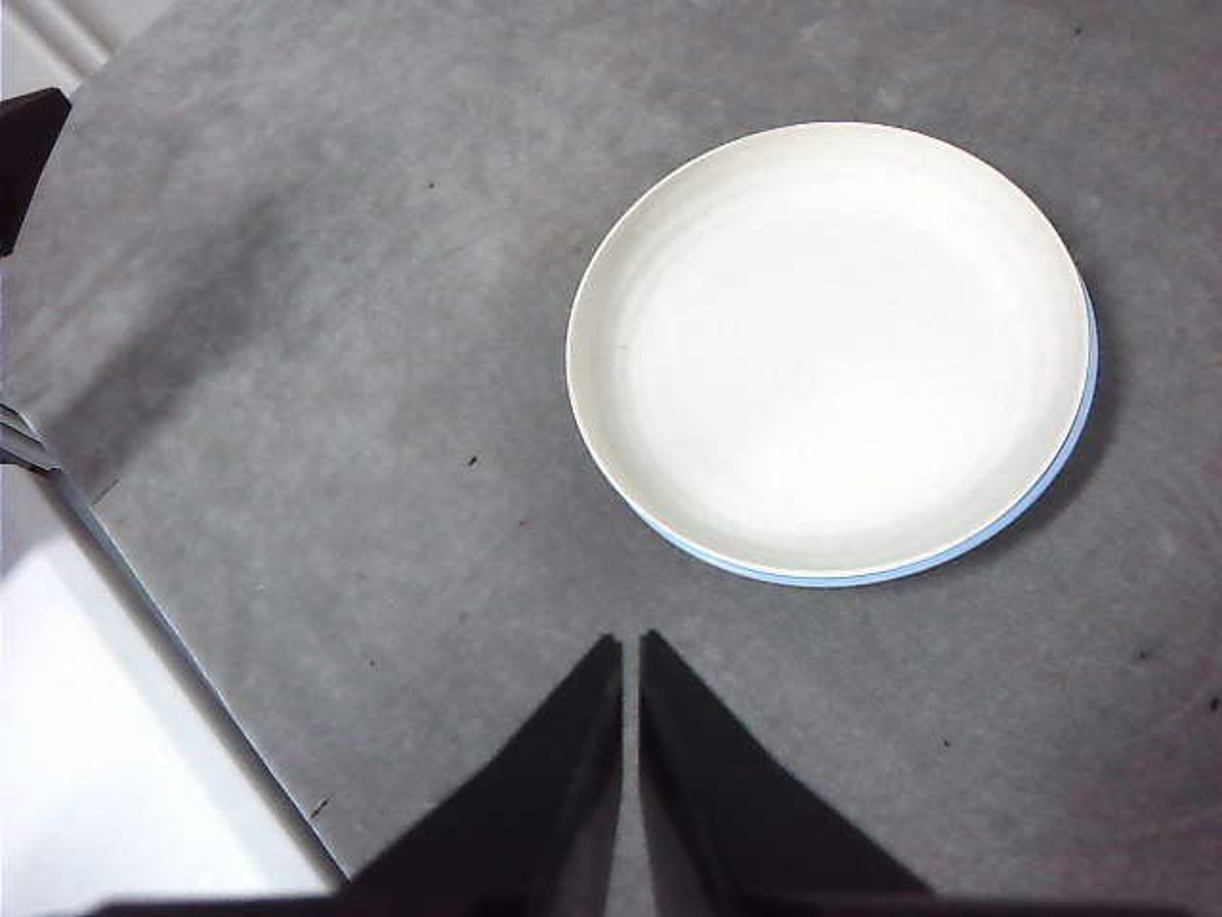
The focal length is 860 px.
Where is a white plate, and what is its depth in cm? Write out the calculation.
Pixel: (833, 325)
Opposite edges: (602, 469), (1057, 241)
Span in pixels = sqrt((1057 - 602)^2 + (469 - 241)^2) = 509 px
True span ≈ 19.9 cm
Distance from the camera = focal length * true span / span in pixels = 860 * 19.9 / 509 = 33.6 cm
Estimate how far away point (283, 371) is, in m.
0.46
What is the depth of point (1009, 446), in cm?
32.3
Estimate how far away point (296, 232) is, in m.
0.50
